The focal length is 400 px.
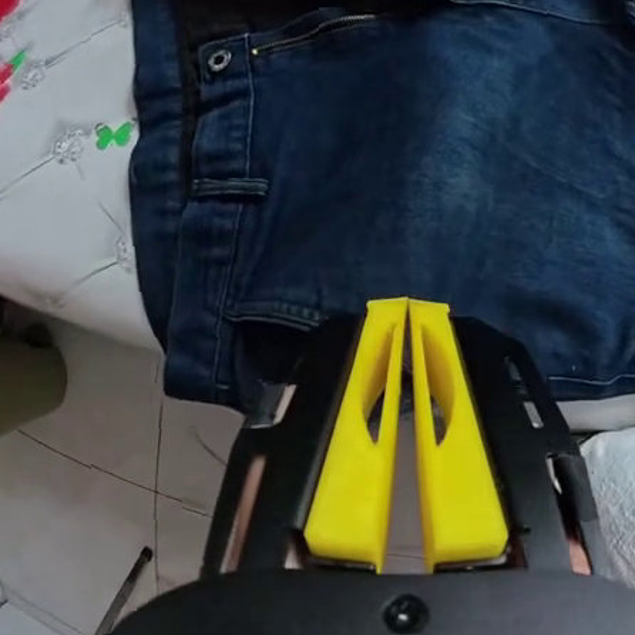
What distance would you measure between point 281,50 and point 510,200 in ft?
0.65

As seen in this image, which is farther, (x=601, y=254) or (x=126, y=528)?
(x=126, y=528)

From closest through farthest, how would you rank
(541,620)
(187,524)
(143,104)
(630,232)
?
(541,620) < (630,232) < (143,104) < (187,524)

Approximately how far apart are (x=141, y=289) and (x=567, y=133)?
32.6cm

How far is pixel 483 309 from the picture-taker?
9.44 inches

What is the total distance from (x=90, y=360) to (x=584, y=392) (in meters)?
1.29

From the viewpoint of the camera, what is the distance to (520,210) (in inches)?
9.24

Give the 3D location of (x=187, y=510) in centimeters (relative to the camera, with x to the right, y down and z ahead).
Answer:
(-42.4, 58.3, 114.9)

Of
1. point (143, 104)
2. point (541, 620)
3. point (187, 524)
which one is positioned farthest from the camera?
point (187, 524)

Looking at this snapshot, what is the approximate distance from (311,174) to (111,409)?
46.11 inches

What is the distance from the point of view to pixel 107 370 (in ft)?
3.79

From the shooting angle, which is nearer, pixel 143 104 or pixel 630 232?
pixel 630 232

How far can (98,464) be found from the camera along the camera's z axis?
1173 mm

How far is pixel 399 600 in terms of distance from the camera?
0.163 ft

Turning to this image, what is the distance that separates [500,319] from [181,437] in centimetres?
109.4

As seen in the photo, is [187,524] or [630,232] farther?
[187,524]

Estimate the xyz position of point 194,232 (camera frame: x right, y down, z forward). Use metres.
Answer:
(-0.083, -0.054, 0.260)

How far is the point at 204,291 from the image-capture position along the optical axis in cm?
26.2

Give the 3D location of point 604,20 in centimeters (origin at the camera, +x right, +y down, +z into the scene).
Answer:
(21.5, -24.3, 20.8)

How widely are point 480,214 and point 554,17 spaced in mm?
177

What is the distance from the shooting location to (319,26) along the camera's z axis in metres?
0.24

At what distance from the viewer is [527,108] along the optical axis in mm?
224

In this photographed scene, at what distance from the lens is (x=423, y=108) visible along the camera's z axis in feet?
0.74
